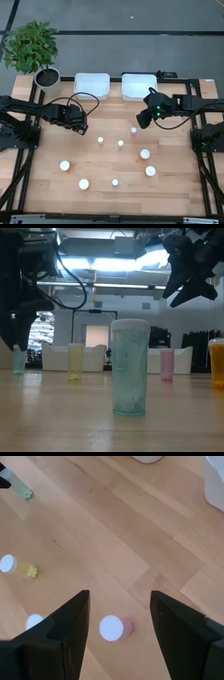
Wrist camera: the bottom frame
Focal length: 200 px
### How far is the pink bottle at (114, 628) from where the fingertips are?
11.0cm

